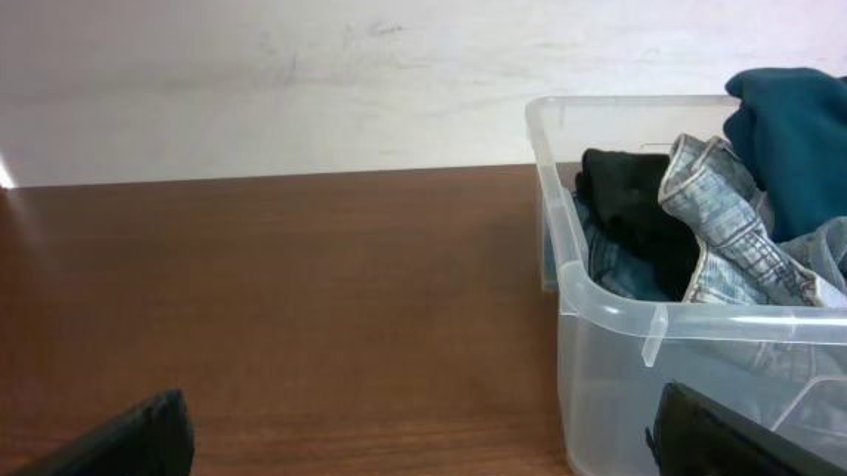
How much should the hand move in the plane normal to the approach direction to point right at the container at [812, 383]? 154mm right, 62mm down
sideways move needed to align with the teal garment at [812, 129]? 233mm right
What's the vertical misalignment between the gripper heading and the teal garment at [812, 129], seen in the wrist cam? 7mm up
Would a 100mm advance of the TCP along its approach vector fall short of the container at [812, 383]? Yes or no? No
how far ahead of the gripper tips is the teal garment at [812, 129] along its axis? 218mm
